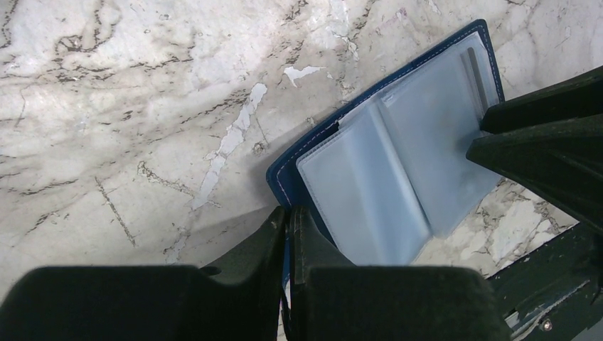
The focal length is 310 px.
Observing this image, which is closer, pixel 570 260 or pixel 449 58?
pixel 449 58

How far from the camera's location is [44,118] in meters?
0.11

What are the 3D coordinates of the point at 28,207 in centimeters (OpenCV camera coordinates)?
(-10.2, 1.2, 11.3)

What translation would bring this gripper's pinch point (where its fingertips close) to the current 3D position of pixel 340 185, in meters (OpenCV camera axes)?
(0.025, -0.013, 0.002)

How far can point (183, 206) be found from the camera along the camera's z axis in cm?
13.5

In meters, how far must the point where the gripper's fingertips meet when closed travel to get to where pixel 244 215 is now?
0.02

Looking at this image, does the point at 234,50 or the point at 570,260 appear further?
the point at 570,260

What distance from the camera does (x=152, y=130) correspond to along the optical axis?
12.5cm

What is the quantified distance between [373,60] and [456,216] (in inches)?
4.35

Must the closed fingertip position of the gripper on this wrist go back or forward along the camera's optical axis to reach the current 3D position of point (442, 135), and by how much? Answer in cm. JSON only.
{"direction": "forward", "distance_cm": 2.8}

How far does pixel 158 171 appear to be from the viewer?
5.05 inches

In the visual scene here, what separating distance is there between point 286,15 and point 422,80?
0.265ft

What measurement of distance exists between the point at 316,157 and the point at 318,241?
0.180 ft

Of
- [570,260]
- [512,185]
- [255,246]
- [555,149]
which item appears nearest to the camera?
[255,246]

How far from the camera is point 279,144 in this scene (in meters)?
0.15

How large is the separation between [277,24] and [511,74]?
164 mm

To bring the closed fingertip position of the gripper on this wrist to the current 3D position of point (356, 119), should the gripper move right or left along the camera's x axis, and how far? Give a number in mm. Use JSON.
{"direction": "right", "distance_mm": 33}

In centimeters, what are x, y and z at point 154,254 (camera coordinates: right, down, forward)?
(-6.5, 3.5, 13.4)

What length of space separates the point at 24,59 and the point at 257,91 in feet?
0.27

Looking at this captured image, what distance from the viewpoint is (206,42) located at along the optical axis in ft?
0.41

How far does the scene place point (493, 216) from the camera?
22.3 centimetres

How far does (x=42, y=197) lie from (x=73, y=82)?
1.75 inches

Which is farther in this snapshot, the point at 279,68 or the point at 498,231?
the point at 498,231

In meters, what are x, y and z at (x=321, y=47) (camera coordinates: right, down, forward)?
(0.008, -0.060, 0.147)

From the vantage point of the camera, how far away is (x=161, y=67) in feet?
0.40

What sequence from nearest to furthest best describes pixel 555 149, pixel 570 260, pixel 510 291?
pixel 555 149 < pixel 510 291 < pixel 570 260

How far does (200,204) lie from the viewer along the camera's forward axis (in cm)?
13.8
